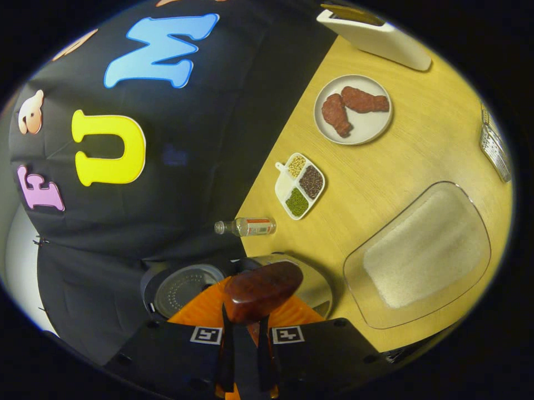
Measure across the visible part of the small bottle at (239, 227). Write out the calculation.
Physical span ≈ 19.8 cm
Edges: (214, 227), (276, 227)
Apparent span = 276 - 214 = 62 px
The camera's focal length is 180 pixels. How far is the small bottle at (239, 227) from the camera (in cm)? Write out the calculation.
Distance from the camera = focal length × physical span / apparent span = 180 × 19.8 / 62 = 57.5 cm
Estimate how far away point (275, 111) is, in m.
0.54
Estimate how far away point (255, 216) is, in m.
0.72
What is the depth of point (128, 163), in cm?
50.8
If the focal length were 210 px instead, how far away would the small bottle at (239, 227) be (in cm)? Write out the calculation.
Distance from the camera = focal length × physical span / apparent span = 210 × 19.8 / 62 = 67.1 cm
